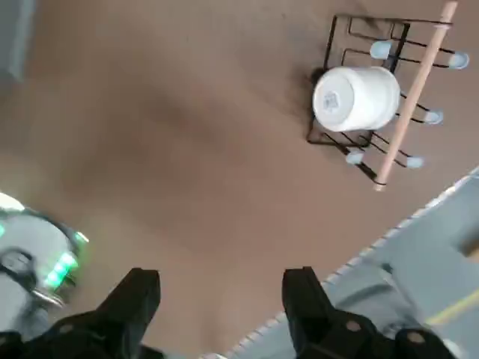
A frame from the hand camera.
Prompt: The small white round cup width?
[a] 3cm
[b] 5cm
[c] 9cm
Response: c

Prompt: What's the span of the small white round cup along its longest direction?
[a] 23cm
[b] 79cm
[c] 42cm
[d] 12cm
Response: d

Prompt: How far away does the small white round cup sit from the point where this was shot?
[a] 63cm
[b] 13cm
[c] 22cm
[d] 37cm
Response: d

